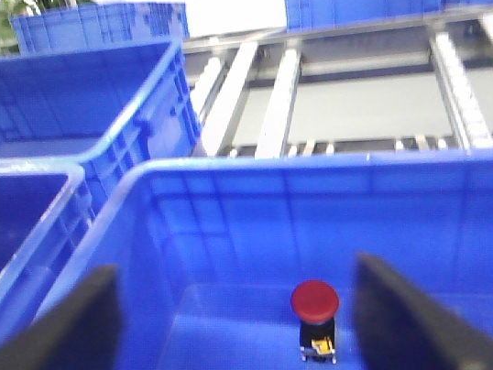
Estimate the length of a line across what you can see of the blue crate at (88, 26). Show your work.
True size ≈ 59.5 cm
Edge pixels: (16, 34), (185, 15)
Size in pixels = √((185 - 16)² + (34 - 15)²) = 170 px
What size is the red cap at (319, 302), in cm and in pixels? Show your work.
True size ≈ 3.6 cm
Edge pixels: (291, 302), (338, 302)
Size in pixels = 338 - 291 = 47 px
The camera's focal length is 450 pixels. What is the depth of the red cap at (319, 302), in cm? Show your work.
Distance = focal length × true size / size in pixels = 450 × 3.6 / 47 = 34.5 cm
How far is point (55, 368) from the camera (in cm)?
8.7
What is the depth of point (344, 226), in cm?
39.0
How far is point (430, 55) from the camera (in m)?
0.870
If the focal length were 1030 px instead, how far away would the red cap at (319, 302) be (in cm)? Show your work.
Distance = focal length × true size / size in pixels = 1030 × 3.6 / 47 = 78.9 cm
